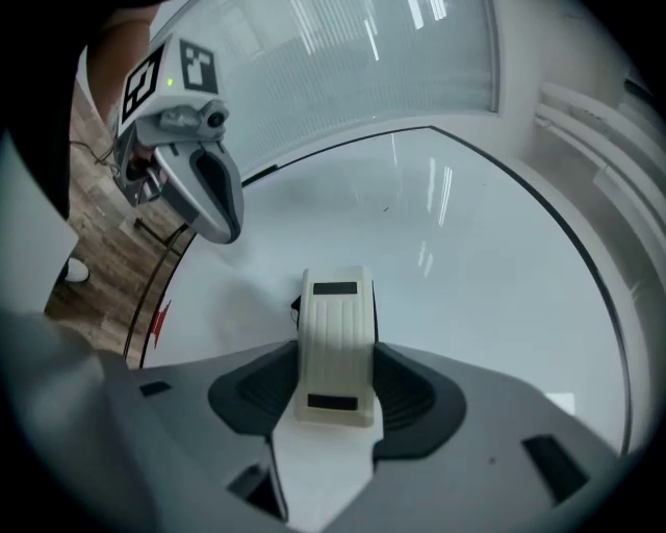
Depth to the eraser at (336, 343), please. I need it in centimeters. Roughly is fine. Around 9 centimeters.
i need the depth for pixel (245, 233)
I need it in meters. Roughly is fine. Roughly 0.31 meters.
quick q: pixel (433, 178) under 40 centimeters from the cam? yes
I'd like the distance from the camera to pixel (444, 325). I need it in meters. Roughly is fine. Pixel (444, 325) sits about 0.11 meters away.
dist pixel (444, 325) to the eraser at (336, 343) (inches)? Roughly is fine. roughly 4 inches
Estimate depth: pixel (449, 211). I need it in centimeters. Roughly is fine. The depth is 17 centimeters.
